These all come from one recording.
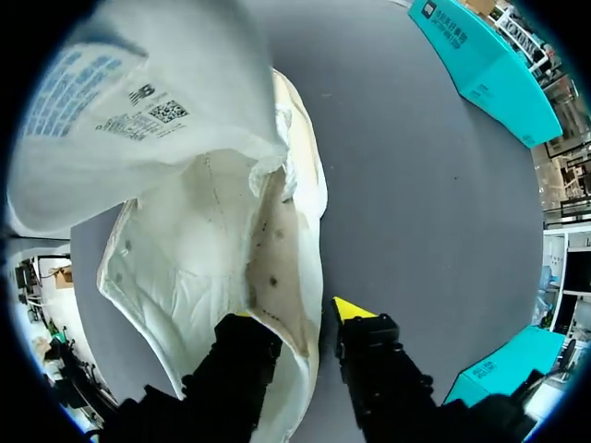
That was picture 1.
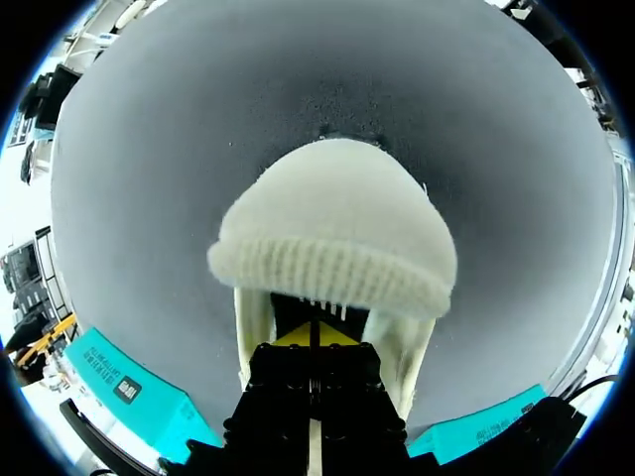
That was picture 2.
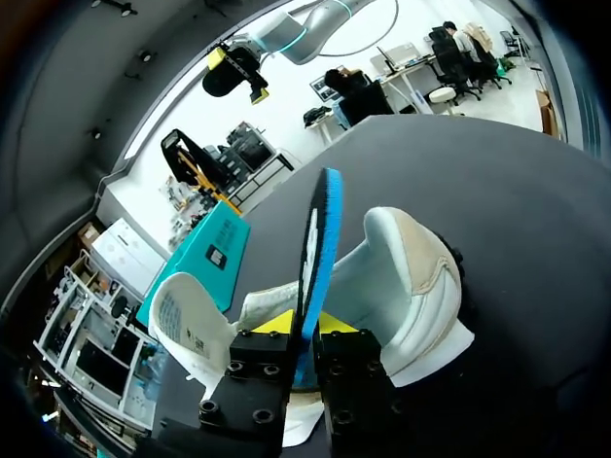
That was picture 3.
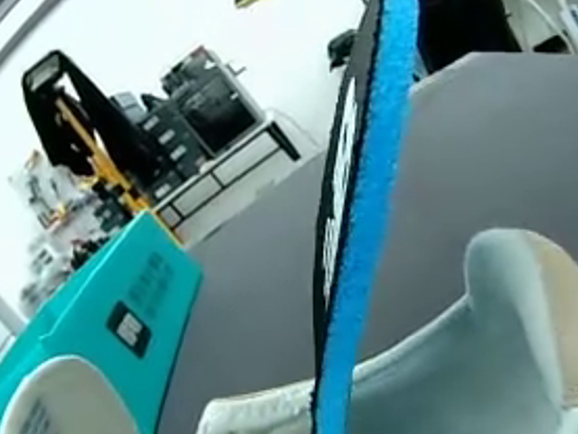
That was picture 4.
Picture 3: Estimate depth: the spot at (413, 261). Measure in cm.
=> About 8.2 centimeters
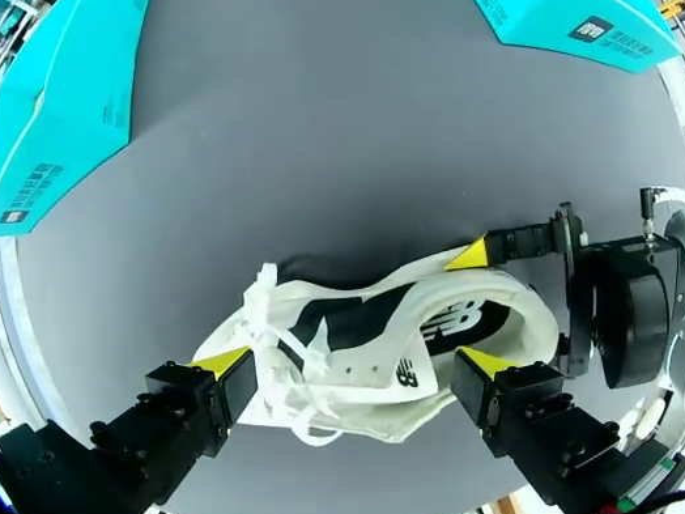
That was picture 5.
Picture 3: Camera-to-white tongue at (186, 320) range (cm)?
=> About 10.5 centimeters
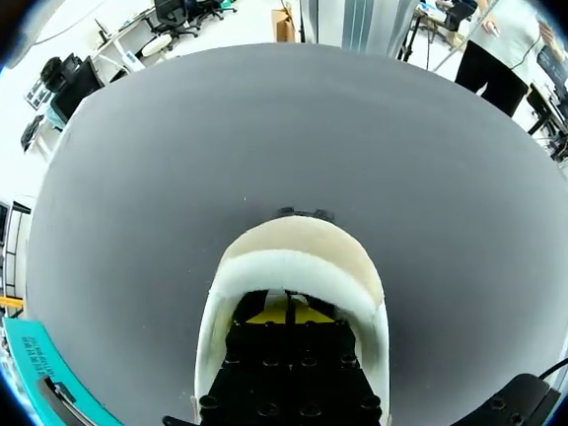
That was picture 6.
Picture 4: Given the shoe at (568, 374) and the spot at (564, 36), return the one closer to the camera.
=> The shoe at (568, 374)
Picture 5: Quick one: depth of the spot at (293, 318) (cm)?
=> About 19.1 centimeters
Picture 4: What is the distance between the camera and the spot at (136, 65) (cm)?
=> About 287.7 centimeters
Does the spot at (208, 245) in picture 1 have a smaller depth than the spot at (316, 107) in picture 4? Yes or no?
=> Yes
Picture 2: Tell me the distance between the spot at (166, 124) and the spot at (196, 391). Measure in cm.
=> About 36.5 centimeters
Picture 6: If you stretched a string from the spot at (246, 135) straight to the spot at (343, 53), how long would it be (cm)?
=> About 21.9 centimeters
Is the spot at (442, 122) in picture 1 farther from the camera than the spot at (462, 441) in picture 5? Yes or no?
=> No
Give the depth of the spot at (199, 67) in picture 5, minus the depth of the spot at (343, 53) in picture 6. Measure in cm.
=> -3.4 centimeters
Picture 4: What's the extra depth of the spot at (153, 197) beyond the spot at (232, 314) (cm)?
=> About 225.2 centimeters
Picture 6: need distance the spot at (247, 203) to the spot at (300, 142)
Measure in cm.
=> About 7.9 centimeters
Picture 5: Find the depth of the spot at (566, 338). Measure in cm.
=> About 15.1 centimeters
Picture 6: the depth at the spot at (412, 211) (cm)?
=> About 16.3 centimeters
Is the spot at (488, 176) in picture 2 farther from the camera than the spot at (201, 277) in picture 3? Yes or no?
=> No
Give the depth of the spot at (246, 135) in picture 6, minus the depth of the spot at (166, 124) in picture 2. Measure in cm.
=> 7.3 centimeters
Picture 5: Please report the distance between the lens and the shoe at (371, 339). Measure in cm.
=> About 15.2 centimeters
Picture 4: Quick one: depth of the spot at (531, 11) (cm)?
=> About 277.0 centimeters
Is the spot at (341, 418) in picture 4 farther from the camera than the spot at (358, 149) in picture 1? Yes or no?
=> No
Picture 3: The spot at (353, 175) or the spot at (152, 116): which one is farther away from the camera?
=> The spot at (152, 116)
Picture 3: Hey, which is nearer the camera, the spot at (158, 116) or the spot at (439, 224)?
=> The spot at (439, 224)
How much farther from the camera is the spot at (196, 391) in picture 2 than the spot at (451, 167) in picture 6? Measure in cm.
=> 6.0 centimeters
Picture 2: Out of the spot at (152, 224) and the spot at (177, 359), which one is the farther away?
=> The spot at (177, 359)
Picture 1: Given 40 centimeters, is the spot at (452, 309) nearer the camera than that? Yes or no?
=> Yes
